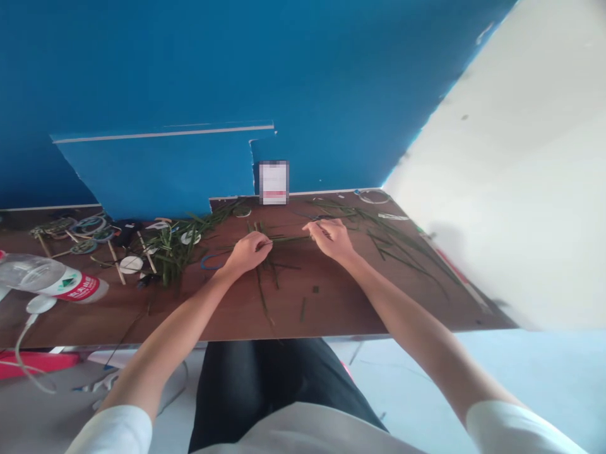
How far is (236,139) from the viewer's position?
42.6 cm

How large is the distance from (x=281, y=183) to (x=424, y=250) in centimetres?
40.1

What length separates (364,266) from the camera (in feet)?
1.35

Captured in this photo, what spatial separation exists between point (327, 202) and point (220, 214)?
330 mm

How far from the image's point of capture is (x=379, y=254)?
51.4 cm

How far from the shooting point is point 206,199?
1.617 ft

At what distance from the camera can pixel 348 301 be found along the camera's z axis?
0.41m

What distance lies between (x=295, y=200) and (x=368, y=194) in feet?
0.77

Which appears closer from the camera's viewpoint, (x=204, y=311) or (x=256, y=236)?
(x=204, y=311)

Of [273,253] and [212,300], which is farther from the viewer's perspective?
[273,253]

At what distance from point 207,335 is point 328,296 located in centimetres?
24.5

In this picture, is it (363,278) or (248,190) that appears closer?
(363,278)

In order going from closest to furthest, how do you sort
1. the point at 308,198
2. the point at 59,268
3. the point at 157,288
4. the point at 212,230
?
the point at 59,268 → the point at 157,288 → the point at 212,230 → the point at 308,198

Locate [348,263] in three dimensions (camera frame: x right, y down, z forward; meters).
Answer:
(0.083, 0.093, 0.414)

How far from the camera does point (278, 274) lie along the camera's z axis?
0.43 m

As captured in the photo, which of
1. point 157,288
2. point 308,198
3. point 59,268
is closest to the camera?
point 59,268

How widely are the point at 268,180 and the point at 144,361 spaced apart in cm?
54.1

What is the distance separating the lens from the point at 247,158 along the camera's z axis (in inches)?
18.14

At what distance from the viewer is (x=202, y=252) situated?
44.3 cm

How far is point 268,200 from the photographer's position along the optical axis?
1.930ft

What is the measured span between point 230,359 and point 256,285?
0.851 ft

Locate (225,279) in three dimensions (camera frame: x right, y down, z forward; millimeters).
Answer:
(-148, 137, 361)

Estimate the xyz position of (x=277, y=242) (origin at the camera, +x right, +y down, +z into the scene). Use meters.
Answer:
(-0.064, 0.050, 0.491)
